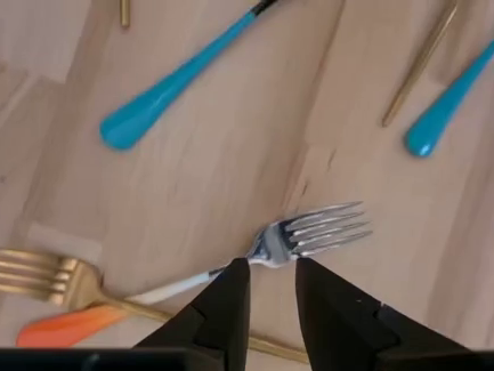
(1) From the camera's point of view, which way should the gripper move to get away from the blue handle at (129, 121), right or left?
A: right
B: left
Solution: A
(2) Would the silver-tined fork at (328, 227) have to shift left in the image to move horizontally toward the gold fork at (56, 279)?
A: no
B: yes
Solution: B
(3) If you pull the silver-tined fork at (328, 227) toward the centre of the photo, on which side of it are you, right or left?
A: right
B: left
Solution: B
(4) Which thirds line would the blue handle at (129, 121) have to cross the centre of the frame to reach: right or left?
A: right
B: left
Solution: A
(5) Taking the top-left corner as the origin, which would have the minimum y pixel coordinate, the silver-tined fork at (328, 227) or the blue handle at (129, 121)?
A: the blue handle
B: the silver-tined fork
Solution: A
